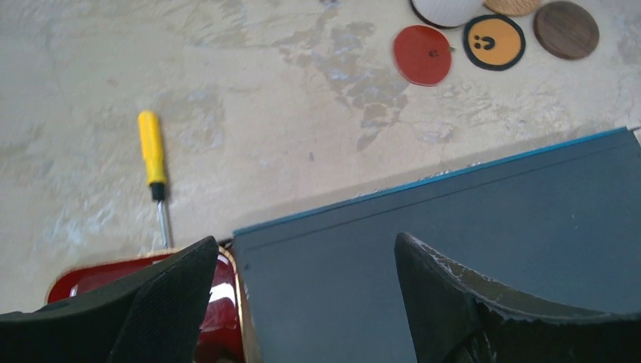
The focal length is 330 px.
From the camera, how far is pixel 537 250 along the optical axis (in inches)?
12.37

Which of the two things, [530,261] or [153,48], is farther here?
[153,48]

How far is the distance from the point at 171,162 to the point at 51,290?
0.154 meters

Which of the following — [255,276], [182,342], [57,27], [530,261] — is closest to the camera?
[182,342]

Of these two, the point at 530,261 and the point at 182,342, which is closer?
the point at 182,342

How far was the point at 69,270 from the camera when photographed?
1.021ft

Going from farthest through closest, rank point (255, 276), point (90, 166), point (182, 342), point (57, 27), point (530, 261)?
1. point (57, 27)
2. point (90, 166)
3. point (530, 261)
4. point (255, 276)
5. point (182, 342)

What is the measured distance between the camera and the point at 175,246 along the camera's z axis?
326 millimetres

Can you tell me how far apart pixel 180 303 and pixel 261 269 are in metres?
0.184

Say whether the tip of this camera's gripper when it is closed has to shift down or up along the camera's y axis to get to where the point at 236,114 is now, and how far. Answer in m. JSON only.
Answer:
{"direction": "up", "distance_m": 0.104}

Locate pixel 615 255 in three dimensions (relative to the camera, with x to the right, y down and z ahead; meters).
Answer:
(0.289, 0.071, 0.320)

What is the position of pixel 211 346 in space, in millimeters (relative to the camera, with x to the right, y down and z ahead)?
(-107, 151, 301)

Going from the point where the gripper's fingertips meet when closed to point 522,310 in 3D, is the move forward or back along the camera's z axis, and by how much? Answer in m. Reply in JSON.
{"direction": "back", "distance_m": 0.088}

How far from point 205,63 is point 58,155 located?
0.183 meters

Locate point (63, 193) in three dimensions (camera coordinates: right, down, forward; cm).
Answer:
(-26.7, 0.9, 32.8)

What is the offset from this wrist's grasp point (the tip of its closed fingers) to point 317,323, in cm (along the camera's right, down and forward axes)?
(0.1, 9.5, 13.3)

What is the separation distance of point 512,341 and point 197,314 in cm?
10.6

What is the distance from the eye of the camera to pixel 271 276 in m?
0.286

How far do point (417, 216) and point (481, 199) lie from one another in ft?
0.229

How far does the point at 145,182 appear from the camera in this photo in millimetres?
338

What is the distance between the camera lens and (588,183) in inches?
13.24

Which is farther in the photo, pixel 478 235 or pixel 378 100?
pixel 378 100

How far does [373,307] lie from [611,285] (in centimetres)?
23.7

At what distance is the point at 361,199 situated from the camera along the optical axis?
0.311 m

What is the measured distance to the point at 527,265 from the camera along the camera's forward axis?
31.0 centimetres

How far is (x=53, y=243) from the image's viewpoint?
0.316m

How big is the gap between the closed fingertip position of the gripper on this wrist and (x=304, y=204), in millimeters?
201
